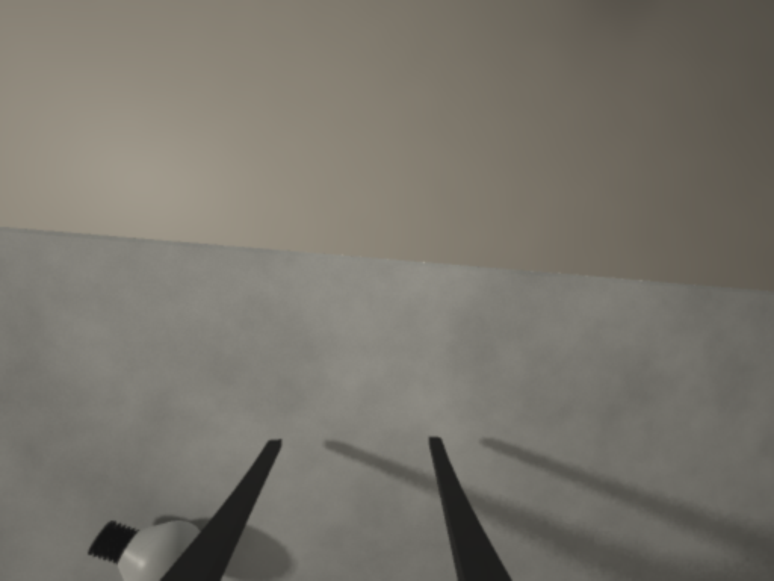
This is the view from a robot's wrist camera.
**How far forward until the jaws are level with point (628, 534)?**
2cm.

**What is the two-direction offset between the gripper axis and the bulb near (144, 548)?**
9cm left and 4cm down.

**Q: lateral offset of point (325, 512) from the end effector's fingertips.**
2cm left.

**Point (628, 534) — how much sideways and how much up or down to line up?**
16cm right and 8cm down.

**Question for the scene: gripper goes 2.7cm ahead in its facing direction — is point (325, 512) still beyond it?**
No.

